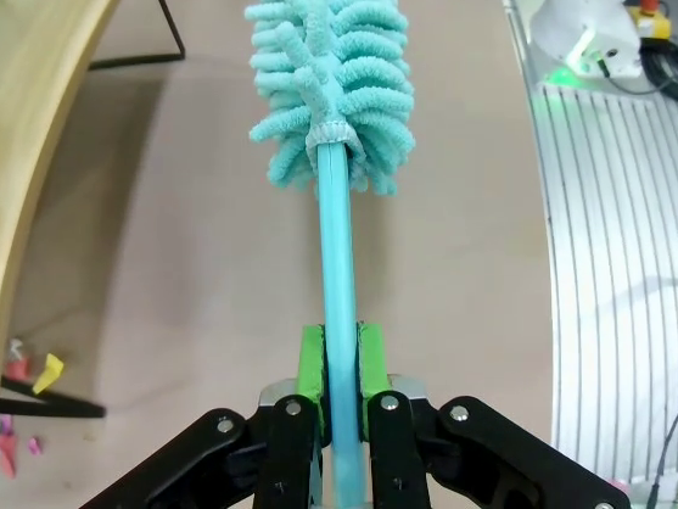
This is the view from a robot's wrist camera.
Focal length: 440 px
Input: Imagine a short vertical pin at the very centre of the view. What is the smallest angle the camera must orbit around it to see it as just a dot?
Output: 18°
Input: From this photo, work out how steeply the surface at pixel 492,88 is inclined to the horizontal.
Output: 0°
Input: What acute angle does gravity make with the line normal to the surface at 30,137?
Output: 0°
